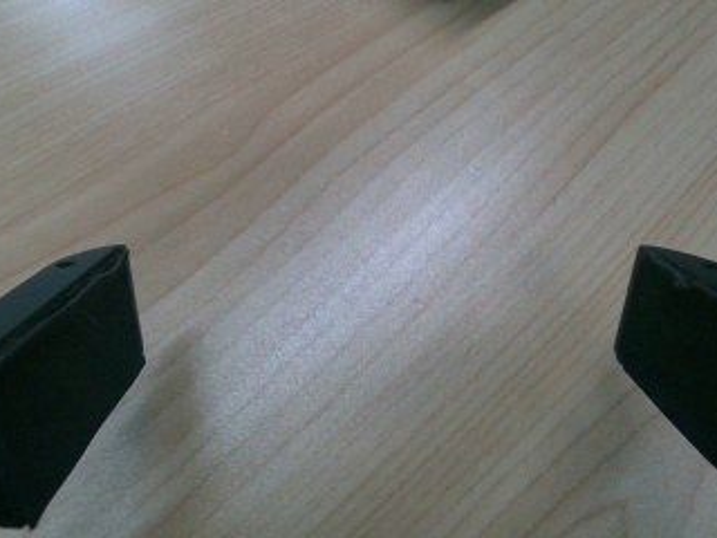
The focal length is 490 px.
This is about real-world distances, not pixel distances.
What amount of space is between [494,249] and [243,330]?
0.066 meters

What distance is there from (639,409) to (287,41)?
0.142 meters

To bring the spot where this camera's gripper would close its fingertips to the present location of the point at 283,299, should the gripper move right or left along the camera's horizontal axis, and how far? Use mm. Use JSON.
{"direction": "left", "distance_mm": 20}

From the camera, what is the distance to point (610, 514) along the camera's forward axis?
0.328 ft

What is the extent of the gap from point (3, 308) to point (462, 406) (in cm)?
8.7

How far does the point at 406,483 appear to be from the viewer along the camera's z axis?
0.100m

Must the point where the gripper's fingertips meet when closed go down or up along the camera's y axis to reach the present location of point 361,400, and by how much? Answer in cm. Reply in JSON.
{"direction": "down", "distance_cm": 3.3}

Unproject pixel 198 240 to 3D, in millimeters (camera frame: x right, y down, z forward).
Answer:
(-40, -7, 122)

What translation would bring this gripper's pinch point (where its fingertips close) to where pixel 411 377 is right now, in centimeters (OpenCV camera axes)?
(1.0, 2.9, 0.2)

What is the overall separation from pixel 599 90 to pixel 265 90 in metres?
0.103

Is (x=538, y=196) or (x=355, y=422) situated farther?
(x=538, y=196)

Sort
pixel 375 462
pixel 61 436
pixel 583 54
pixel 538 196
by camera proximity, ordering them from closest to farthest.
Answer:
pixel 61 436
pixel 375 462
pixel 538 196
pixel 583 54

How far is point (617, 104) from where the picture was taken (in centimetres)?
14.9

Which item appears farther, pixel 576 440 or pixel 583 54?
pixel 583 54

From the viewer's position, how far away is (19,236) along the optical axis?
120mm

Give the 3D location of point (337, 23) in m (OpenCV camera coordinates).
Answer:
(-0.007, -0.080, 0.159)

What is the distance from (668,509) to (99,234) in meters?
0.143

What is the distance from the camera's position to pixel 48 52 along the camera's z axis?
14.7cm

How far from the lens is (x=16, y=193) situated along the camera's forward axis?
12.5cm

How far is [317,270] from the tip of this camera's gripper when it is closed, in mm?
18

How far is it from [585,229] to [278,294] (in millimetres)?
82

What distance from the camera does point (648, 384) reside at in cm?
8.3

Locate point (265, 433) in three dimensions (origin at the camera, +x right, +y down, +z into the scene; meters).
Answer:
(-0.020, 0.035, 0.103)

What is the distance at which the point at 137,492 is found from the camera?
97 mm

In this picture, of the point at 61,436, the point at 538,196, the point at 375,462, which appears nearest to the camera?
the point at 61,436

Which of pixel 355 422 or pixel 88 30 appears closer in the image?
pixel 355 422

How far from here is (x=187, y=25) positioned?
0.155m
